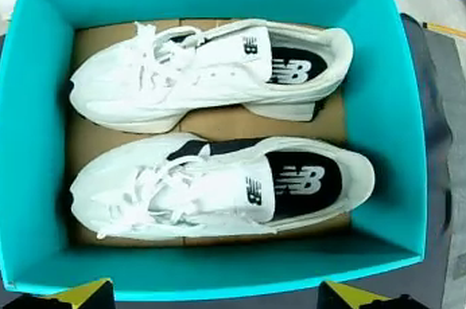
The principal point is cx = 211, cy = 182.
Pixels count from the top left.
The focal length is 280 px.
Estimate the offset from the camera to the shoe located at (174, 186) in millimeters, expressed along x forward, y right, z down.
231, -36, 4
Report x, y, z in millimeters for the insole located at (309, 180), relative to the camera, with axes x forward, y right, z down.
277, 93, -1
